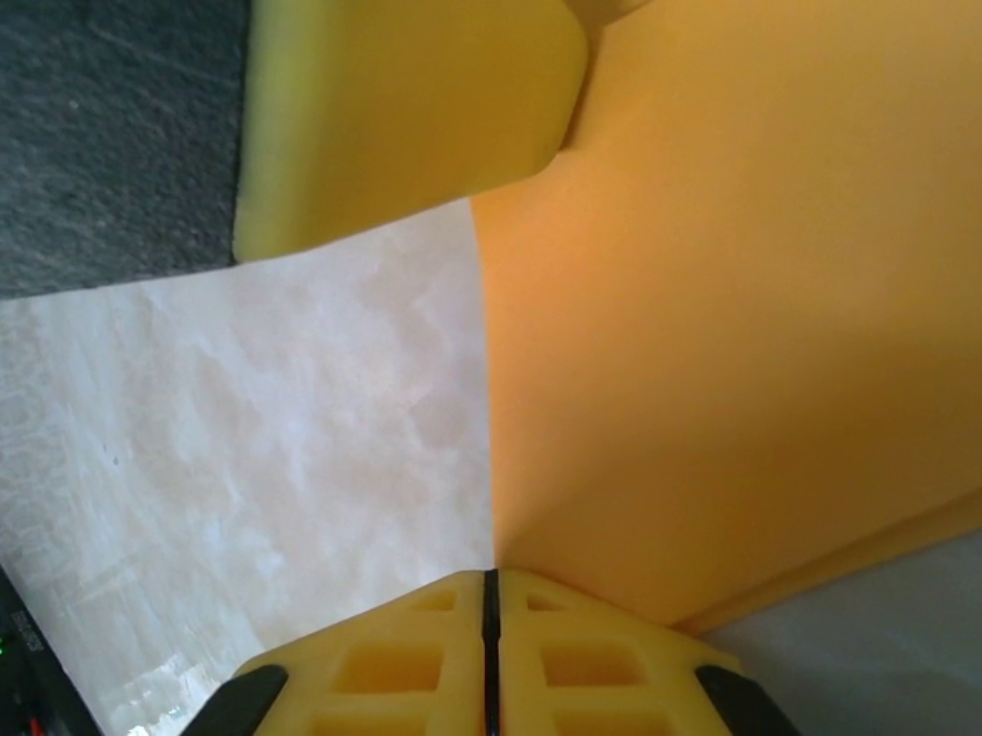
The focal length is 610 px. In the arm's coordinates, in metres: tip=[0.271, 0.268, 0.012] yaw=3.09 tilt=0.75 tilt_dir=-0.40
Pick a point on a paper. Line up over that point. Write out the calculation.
Paper: at (721, 338)
Spot straight below the gripper: (503, 596)
Gap right in the picture ≈ 0.032 m
Gap up in the picture ≈ 0.045 m
Picture right, in the arm's axes = (cos(yaw), sin(yaw)) = (cos(3.09), sin(3.09)) = (-0.999, 0.052)
Picture up, in the arm's axes = (-sin(yaw), cos(yaw)) = (-0.052, -0.999)
Move = gap right × picture right + gap up × picture up = 0.032 × (-0.999, 0.052) + 0.045 × (-0.052, -0.999) = (-0.034, -0.043) m
New position = tip + move = (0.271, 0.268) + (-0.034, -0.043) = (0.237, 0.225) m
Distance to move = √((-0.034)² + (-0.043)²) = 0.055 m
Already lined up (within 0.02 m)? 0.055 ≥ 0.02, so no
